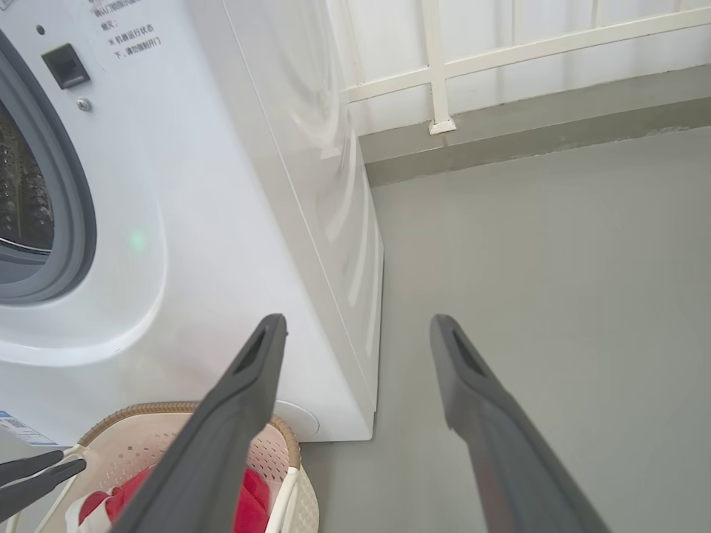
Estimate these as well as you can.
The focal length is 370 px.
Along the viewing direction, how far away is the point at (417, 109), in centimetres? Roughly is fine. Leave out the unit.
116
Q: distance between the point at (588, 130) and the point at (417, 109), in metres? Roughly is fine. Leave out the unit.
0.47
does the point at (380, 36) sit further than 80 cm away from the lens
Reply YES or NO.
YES
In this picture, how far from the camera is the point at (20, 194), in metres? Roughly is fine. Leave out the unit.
0.57
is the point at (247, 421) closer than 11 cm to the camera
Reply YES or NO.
YES
